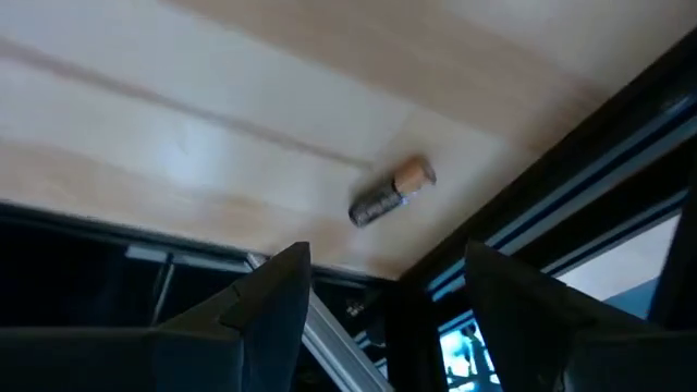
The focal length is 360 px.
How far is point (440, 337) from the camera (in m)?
0.242
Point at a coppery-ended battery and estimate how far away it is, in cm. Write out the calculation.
Location: (386, 196)
Opposite edges: (383, 182), (399, 205)
Size in pixels = √((399 − 383)² + (205 − 182)²) = 28 px
Real size ≈ 1.5 cm
Distance = focal length × real size / size in pixels = 360 × 1.5 / 28 = 19.3 cm
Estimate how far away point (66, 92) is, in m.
0.138
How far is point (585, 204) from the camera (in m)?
0.174
